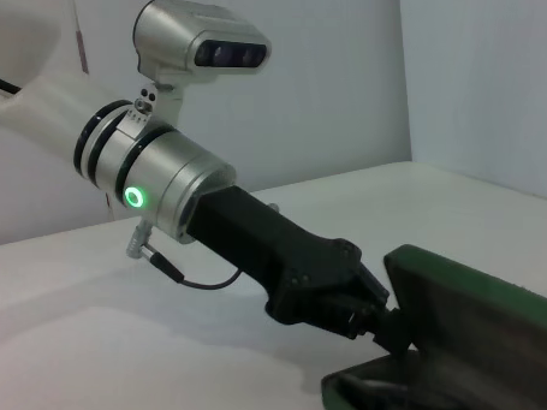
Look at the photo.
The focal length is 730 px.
range to the spot at <321, 12>:
34.4 in
the spot at <253, 348> depth:
20.0 in
extra camera distance the spot at <501, 97> compared to the spot at <166, 397>:
11.7 in
distance the spot at <501, 97> to the spot at <166, 397>:
19.0 in
the spot at <385, 36> or the spot at <489, 76> in front:
the spot at <489, 76>
